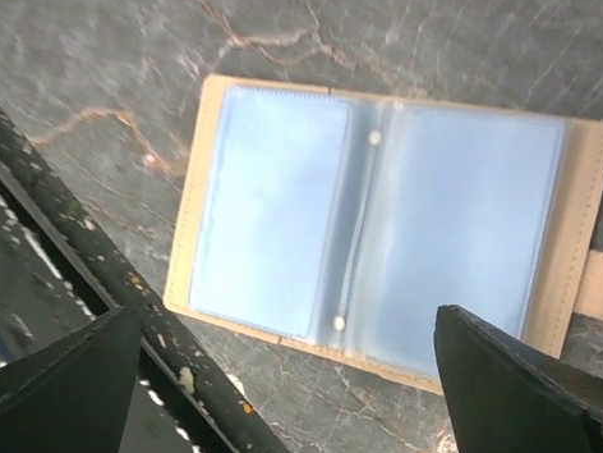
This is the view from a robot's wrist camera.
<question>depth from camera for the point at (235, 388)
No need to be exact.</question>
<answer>242 mm or so.</answer>
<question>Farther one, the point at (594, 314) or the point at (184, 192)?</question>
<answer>That's the point at (184, 192).</answer>
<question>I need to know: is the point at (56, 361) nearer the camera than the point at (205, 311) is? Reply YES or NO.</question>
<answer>YES</answer>
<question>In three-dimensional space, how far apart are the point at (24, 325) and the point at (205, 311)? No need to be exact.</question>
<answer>My estimate is 118 mm.</answer>
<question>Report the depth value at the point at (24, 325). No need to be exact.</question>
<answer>286 mm or so.</answer>
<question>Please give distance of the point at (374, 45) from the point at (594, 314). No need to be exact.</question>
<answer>Just about 124 mm.</answer>
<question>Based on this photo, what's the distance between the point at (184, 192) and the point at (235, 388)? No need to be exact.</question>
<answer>It comes to 90 mm.</answer>
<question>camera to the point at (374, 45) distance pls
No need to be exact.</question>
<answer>About 215 mm from the camera.</answer>
